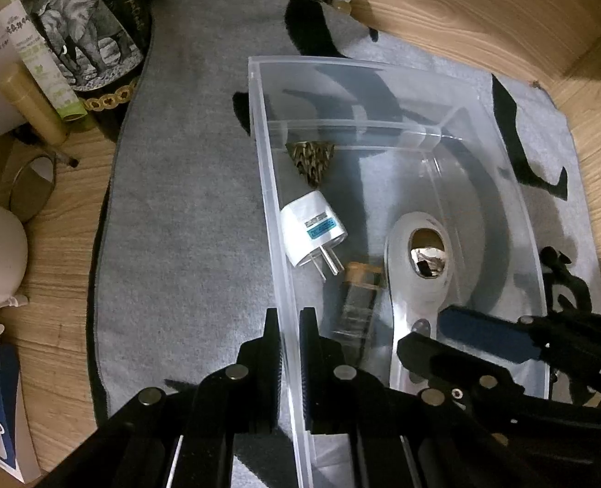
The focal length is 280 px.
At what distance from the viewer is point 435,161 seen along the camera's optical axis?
0.717ft

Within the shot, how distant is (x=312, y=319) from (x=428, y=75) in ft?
0.534

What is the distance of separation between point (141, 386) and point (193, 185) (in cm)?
14.1

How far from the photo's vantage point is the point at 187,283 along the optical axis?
16.6 centimetres

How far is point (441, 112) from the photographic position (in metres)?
0.180

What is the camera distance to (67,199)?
17.4cm

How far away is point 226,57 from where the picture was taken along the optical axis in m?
0.179

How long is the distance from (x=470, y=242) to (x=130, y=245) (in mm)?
259

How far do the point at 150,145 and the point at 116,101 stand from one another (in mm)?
46

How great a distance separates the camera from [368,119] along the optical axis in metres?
0.186

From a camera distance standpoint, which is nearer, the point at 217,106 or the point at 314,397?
the point at 314,397

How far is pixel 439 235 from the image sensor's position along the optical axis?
0.160 metres

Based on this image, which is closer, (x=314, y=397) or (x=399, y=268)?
(x=314, y=397)

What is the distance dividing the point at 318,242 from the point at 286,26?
174mm

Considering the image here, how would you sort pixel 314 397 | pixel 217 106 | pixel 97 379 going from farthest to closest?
pixel 217 106 > pixel 97 379 > pixel 314 397

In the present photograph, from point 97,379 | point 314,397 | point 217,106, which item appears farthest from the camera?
point 217,106

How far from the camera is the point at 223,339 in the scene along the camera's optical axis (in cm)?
16.1

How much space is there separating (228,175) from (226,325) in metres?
0.100

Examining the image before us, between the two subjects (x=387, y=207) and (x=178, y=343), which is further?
(x=387, y=207)

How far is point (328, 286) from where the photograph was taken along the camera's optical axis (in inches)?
6.99

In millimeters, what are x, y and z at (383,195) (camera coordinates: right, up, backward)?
(62, 36, -201)

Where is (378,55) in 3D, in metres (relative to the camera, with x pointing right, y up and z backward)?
(0.077, 0.182, -0.223)

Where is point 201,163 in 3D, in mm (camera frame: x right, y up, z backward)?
(-70, 57, -187)
